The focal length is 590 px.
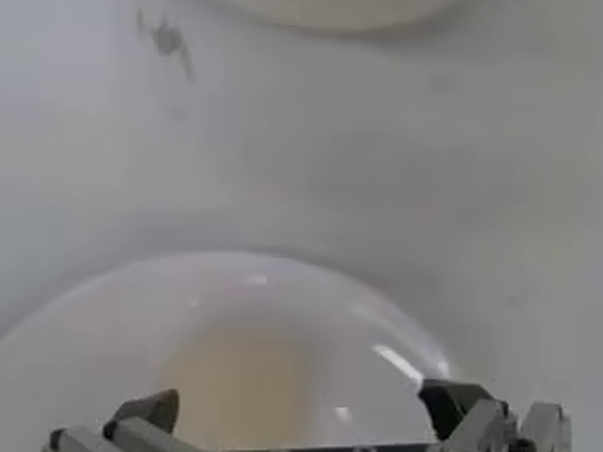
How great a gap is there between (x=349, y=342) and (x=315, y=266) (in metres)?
0.046

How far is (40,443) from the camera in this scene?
28.2cm

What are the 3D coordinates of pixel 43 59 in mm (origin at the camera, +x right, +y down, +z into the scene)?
(-140, -89, 316)

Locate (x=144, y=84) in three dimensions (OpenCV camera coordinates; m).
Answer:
(-0.087, -0.078, 0.325)

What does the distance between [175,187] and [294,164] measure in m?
0.068

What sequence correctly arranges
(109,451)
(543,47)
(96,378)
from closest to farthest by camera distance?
1. (109,451)
2. (96,378)
3. (543,47)

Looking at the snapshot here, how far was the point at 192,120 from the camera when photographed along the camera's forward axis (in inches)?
12.92

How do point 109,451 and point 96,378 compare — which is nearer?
point 109,451

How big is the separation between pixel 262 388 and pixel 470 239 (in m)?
0.149

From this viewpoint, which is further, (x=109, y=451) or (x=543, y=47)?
(x=543, y=47)

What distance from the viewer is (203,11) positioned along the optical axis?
1.111 ft

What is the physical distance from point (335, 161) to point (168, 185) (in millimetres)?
95

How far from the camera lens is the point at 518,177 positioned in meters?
0.363

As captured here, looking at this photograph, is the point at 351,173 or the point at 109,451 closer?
the point at 109,451

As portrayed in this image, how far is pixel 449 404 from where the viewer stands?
0.627ft

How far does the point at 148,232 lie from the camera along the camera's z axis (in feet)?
1.029

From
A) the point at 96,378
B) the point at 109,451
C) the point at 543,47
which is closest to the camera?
the point at 109,451

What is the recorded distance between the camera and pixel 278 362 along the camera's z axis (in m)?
0.312

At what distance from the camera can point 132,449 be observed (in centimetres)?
16.3

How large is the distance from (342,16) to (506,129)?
0.391 feet

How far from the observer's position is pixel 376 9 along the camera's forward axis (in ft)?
1.148

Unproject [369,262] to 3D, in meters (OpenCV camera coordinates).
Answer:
(0.038, 0.021, 0.336)

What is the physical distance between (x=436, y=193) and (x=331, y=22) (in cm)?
11.5
